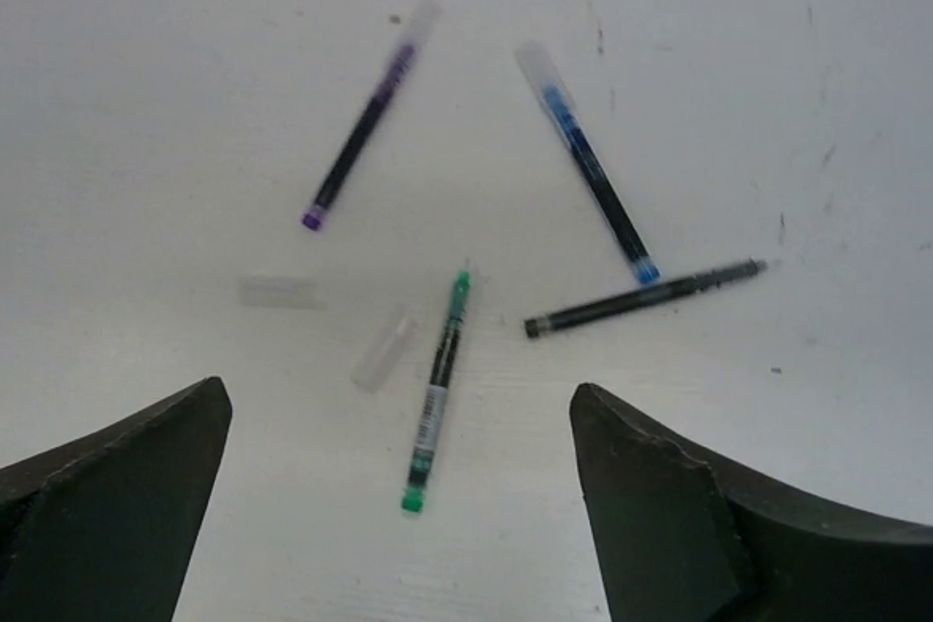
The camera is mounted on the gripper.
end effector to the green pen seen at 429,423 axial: 70 millimeters
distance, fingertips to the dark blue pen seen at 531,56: 249 millimeters
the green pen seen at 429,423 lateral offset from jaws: 8 millimeters to the right
